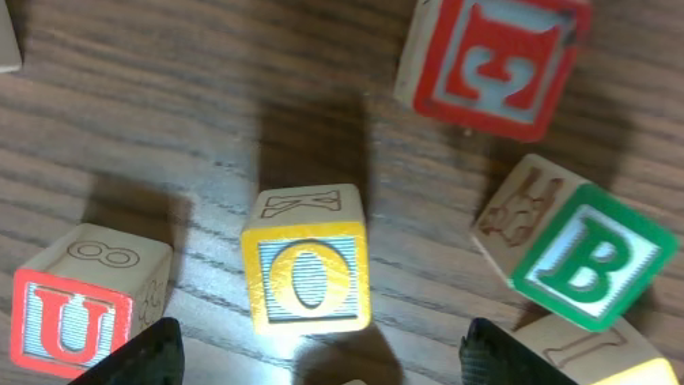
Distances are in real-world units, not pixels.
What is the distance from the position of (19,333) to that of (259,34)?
3.93 inches

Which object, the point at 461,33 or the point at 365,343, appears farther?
the point at 365,343

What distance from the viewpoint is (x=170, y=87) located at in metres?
0.120

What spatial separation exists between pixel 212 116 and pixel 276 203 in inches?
1.25

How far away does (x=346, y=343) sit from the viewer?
14.6 centimetres

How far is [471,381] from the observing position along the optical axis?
0.290 ft

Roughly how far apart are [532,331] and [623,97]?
0.245 ft

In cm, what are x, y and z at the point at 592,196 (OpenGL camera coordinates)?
(5.6, -0.1, -10.1)

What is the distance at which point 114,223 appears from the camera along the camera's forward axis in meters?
0.132

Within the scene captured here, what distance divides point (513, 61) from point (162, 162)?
0.096 m

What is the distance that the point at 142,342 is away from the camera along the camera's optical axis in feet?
0.260

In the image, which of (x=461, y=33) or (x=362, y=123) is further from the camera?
(x=362, y=123)

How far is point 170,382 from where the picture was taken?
9.0 cm

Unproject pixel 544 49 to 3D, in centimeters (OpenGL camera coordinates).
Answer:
(4.1, 2.9, -9.1)

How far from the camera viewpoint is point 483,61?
9.1 centimetres

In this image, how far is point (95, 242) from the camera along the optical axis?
12.2cm

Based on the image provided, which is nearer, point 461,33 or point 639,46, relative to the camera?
point 461,33
